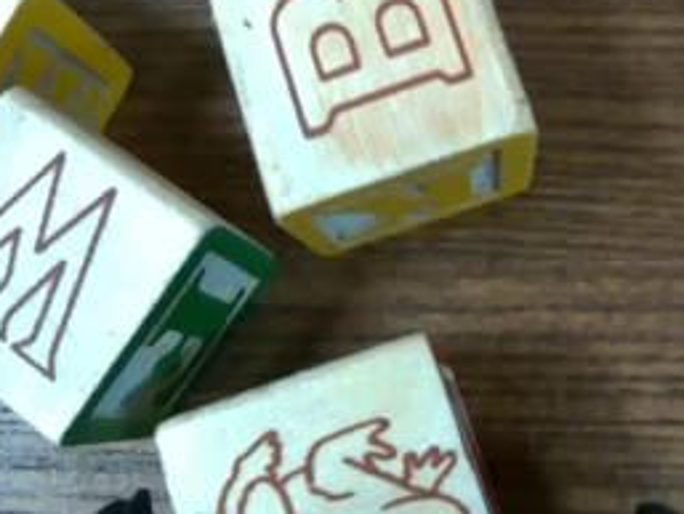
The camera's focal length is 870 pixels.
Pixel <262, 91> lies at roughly 10.0 cm from the camera.
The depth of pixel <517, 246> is 12.2 cm.
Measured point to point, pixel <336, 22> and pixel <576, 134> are 4.4 cm apart.
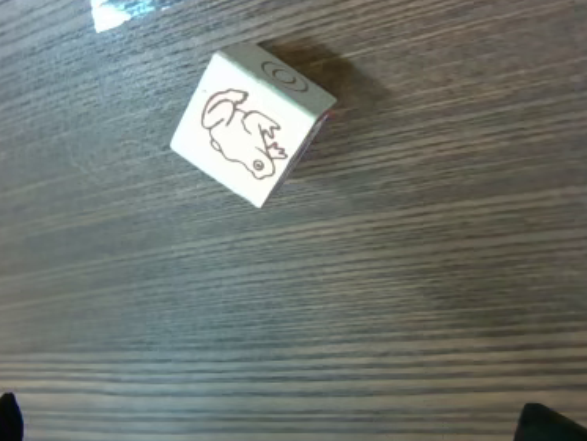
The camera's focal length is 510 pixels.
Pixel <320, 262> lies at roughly 17.3 cm from the camera.
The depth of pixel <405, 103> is 14.8 cm.
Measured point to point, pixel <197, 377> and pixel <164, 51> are 12.6 cm apart.
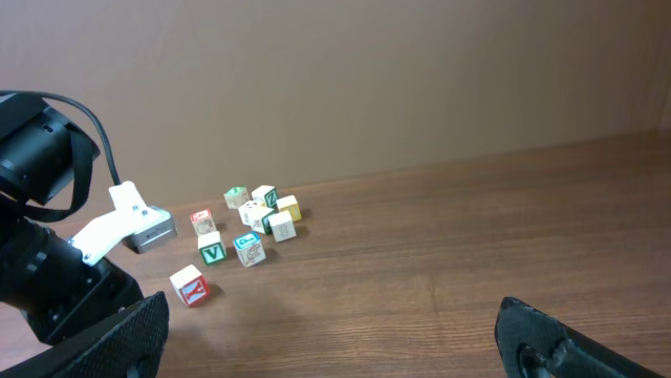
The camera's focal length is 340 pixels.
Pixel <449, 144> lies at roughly 60.8 cm from the camera.
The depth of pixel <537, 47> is 53.0 cm.
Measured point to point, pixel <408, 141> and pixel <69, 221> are 70.5 cm apart.
